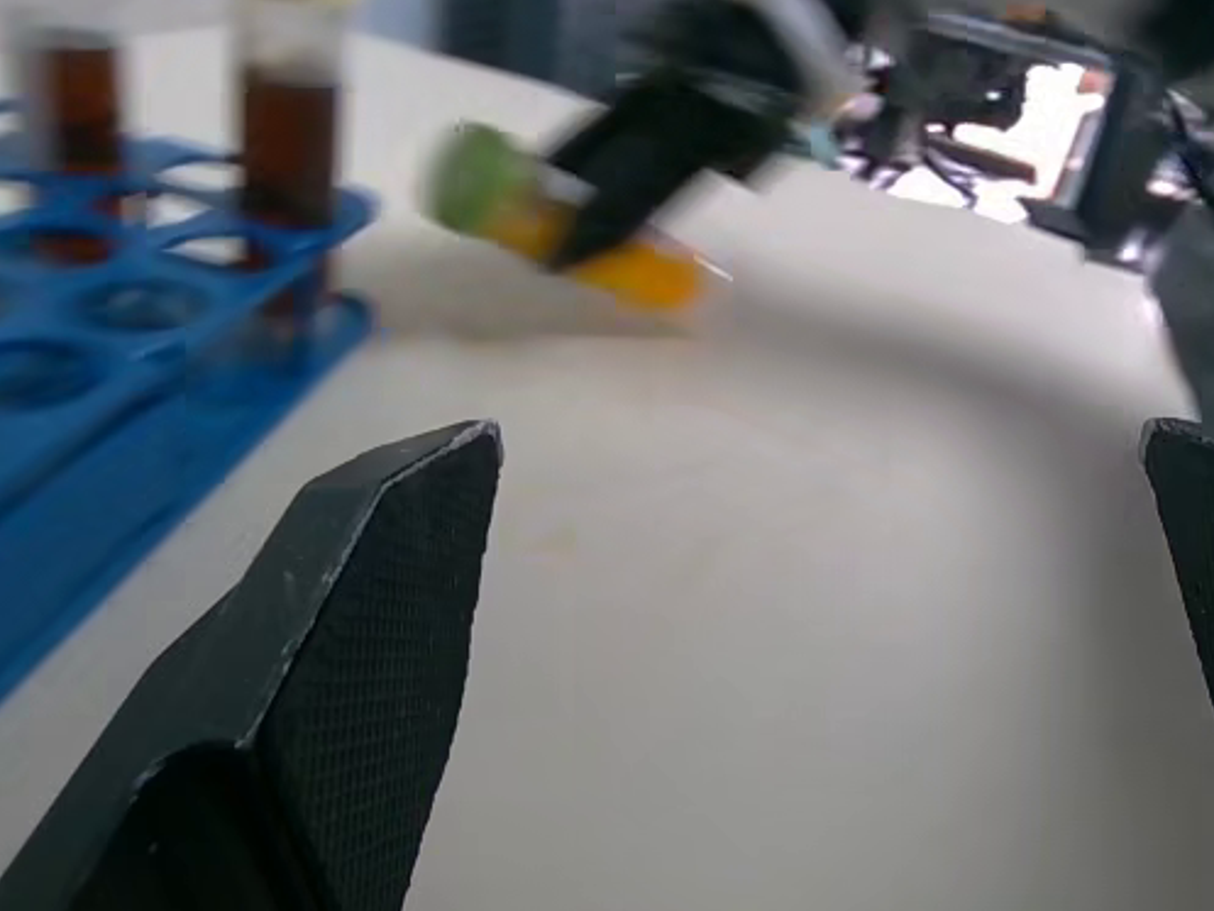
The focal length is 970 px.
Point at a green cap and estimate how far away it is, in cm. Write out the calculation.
Pixel: (479, 169)
Endpoints: (431, 219), (511, 139)
Size in pixels = √((511 − 431)² + (219 − 139)²) = 113 px
True size ≈ 3.8 cm
Depth = focal length × true size ÷ size in pixels = 970 × 3.8 ÷ 113 = 32.6 cm
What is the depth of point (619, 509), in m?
0.261
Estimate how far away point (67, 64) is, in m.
0.255
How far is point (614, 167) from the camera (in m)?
0.337
